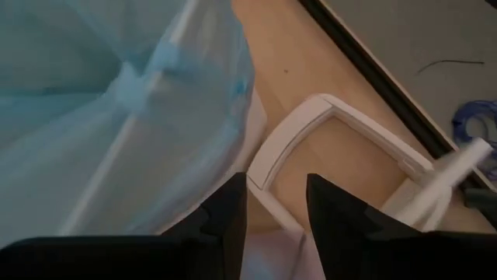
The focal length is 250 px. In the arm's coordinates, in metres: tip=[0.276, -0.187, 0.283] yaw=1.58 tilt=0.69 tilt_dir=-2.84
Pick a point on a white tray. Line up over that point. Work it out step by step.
White tray: at (311, 133)
Spot straight below the gripper: (301, 208)
Offset right in the picture ≈ 0.021 m
Offset up in the picture ≈ 0.113 m
Picture right, in the arm's axes = (cos(yaw), sin(yaw)) = (cos(1.58), sin(1.58)) = (-0.009, 1.000)
Picture up, in the arm's axes = (-sin(yaw), cos(yaw)) = (-1.000, -0.009)
Move = offset right * picture right + offset up * picture up = 0.021 * (-0.009, 1.000) + 0.113 * (-1.000, -0.009) = (-0.113, 0.020) m
Target = tip + move = (0.276, -0.187) + (-0.113, 0.020) = (0.163, -0.167) m
Length of the move = sqrt((-0.113)^2 + 0.020^2) = 0.115 m
Lined up before the move (within 0.02 m)? 0.115 >= 0.02, so no
